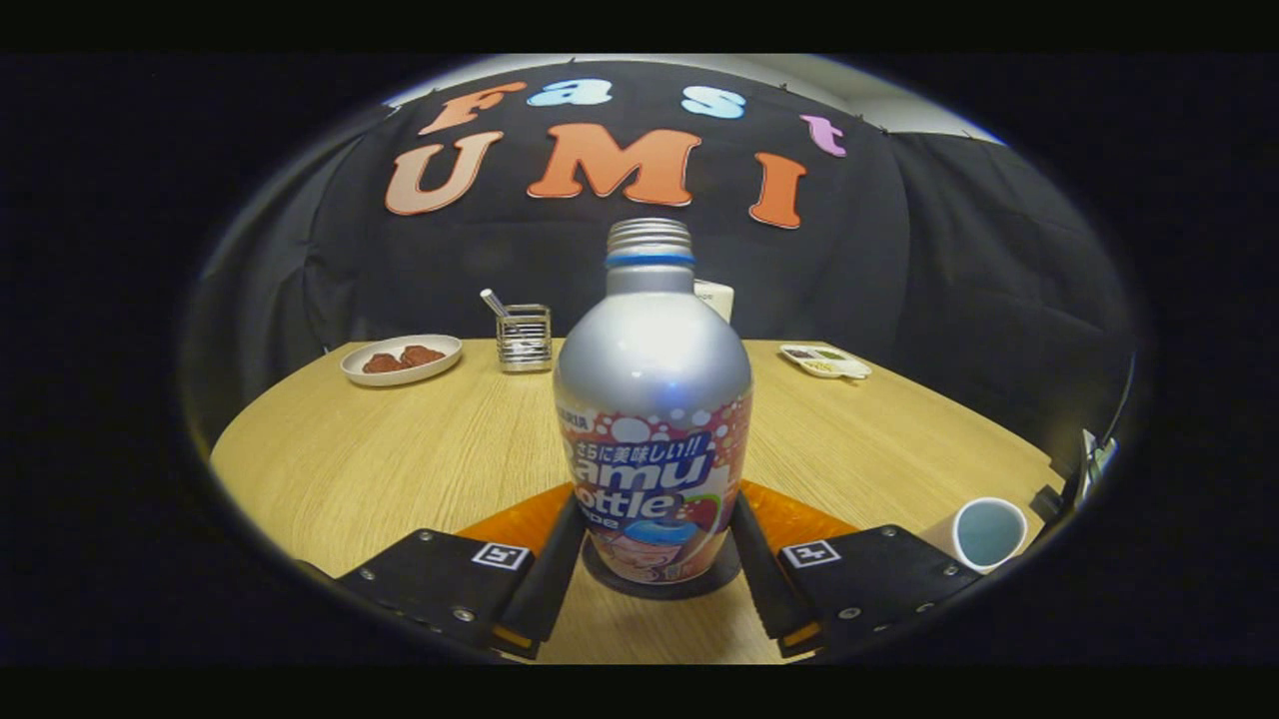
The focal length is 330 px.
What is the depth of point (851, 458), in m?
0.240
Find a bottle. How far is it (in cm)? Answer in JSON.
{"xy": [654, 382], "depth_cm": 8.2}
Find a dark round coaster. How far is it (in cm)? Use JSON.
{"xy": [725, 567], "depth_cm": 13.4}
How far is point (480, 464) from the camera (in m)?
0.210
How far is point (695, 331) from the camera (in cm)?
8.9
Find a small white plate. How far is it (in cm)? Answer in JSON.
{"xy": [442, 343], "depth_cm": 43.0}
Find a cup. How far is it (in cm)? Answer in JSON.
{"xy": [526, 326], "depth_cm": 38.8}
